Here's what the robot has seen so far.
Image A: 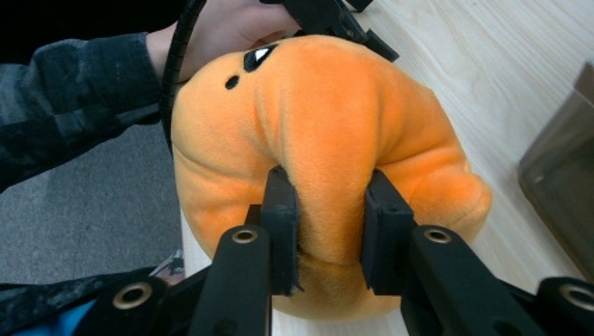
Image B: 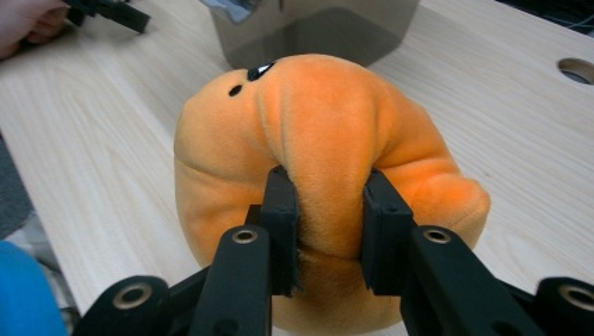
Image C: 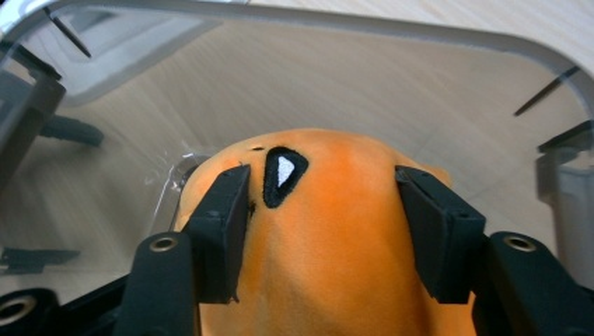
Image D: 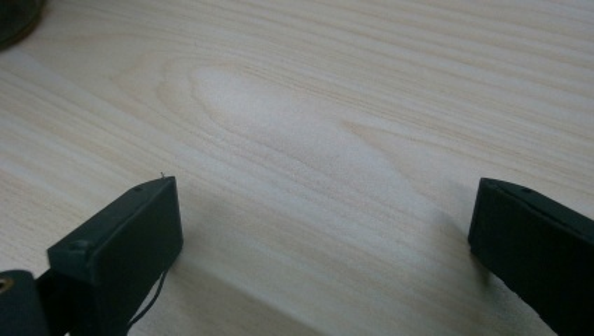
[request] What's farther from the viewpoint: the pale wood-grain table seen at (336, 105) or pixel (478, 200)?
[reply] the pale wood-grain table seen at (336, 105)
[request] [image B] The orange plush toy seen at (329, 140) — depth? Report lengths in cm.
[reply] roughly 8.4 cm
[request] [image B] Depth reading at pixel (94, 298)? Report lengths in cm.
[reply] roughly 20.1 cm
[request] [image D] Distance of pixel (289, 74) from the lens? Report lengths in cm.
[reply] roughly 13.1 cm
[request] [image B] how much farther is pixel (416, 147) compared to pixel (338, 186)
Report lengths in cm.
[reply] roughly 2.0 cm
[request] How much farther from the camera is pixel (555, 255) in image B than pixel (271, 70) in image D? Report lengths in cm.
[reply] 8.8 cm
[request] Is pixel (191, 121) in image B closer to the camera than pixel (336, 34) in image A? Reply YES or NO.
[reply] YES
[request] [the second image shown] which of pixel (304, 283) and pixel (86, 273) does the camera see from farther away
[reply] pixel (86, 273)
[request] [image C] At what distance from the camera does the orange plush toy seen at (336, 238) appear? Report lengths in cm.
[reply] roughly 9.0 cm
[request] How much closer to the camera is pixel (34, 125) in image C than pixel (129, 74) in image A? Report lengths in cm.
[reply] 8.7 cm
